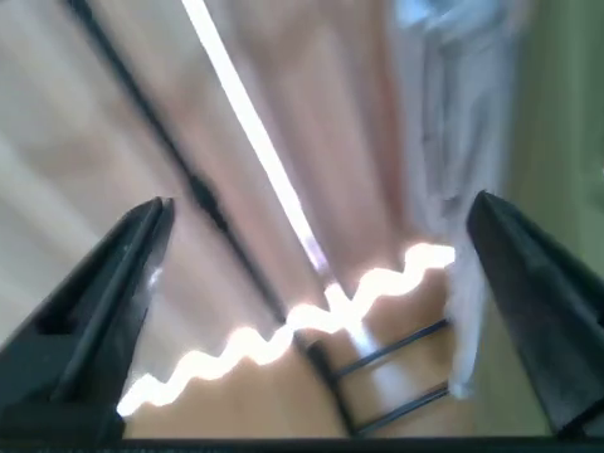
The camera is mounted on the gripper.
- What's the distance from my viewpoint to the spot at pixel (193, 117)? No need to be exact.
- From the viewpoint of this photo, the spot at pixel (193, 117) is 690mm away.
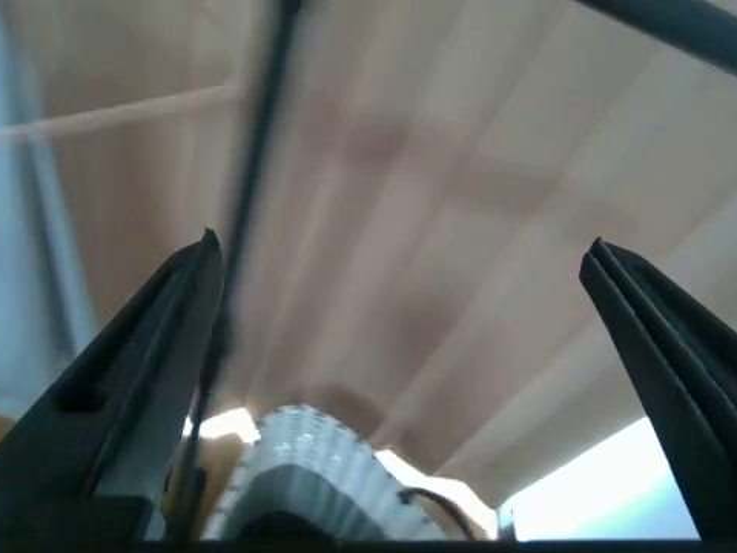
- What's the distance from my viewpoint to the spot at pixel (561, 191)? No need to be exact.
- From the viewpoint of this photo, the spot at pixel (561, 191) is 615mm away.
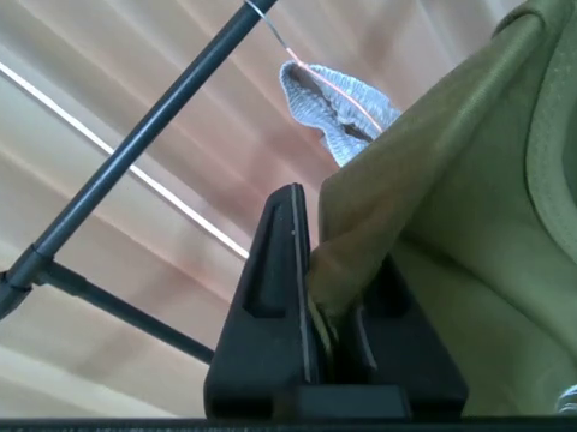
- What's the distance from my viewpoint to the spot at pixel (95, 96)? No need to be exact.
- From the viewpoint of this photo, the spot at pixel (95, 96) is 572mm away.
